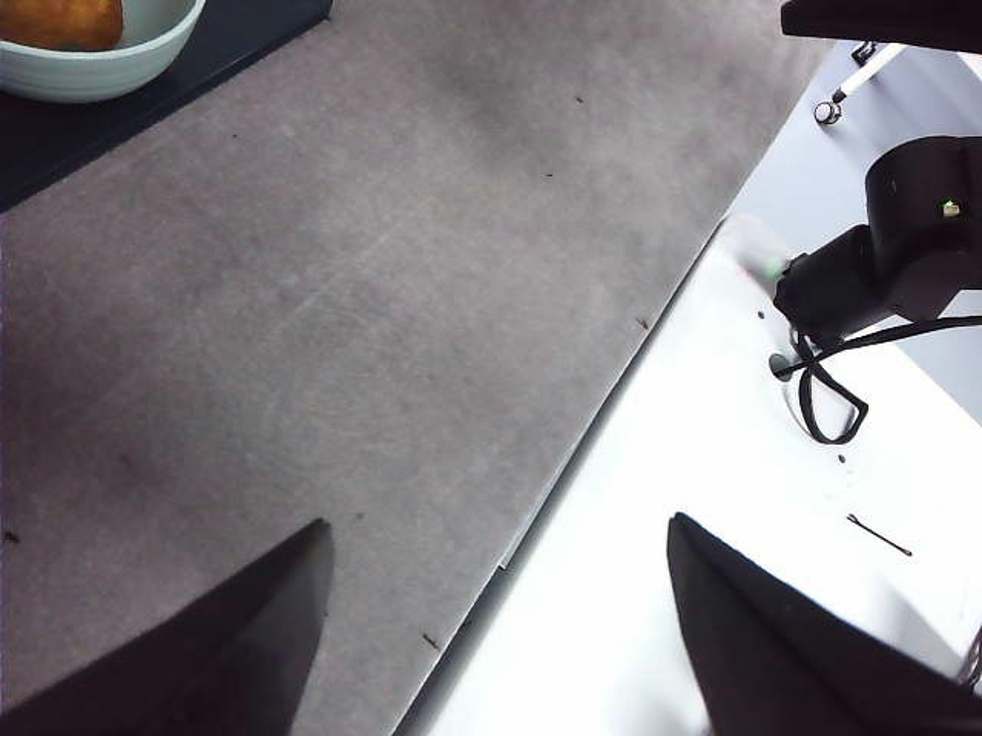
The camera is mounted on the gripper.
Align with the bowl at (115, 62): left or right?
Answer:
left
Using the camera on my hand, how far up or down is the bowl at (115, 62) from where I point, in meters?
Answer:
up by 0.09 m
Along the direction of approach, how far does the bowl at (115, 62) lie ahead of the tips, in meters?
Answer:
about 0.18 m
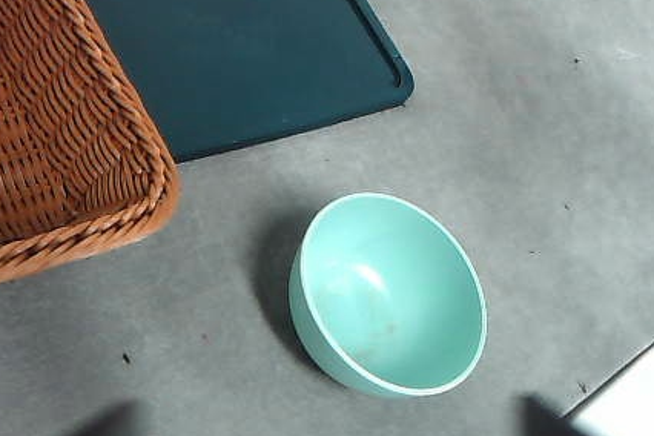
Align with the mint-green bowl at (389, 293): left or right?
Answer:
right
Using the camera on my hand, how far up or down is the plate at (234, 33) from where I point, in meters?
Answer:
up by 0.04 m
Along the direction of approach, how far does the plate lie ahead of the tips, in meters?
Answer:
about 0.40 m
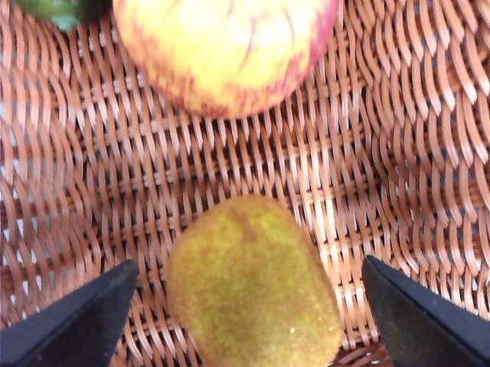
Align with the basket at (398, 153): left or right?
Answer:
right
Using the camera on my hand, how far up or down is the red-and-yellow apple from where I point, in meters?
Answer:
up by 0.07 m
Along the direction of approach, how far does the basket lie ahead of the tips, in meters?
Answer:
about 0.04 m
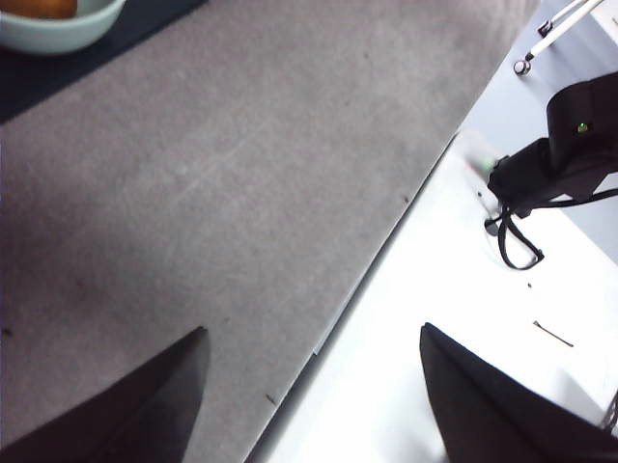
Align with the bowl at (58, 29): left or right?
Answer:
left
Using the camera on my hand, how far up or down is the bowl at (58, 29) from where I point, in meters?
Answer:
up by 0.09 m
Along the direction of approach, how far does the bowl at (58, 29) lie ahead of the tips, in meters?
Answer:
about 0.18 m
